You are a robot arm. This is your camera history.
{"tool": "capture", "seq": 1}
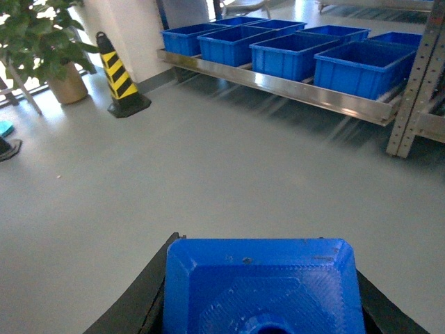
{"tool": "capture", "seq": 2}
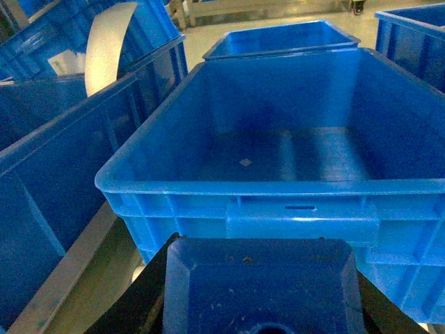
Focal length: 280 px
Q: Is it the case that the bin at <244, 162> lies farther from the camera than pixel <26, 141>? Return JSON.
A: {"result": true}
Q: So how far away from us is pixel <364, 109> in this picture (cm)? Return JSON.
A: {"result_cm": 49}
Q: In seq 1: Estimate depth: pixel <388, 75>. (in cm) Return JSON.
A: {"result_cm": 133}
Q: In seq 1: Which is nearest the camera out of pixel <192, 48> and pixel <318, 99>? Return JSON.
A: {"result": "pixel <318, 99>"}
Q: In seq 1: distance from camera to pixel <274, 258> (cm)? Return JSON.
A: {"result_cm": 7}
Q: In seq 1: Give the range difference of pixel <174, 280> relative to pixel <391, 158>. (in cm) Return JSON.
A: {"result_cm": -149}
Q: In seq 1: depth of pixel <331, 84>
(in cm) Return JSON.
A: {"result_cm": 146}
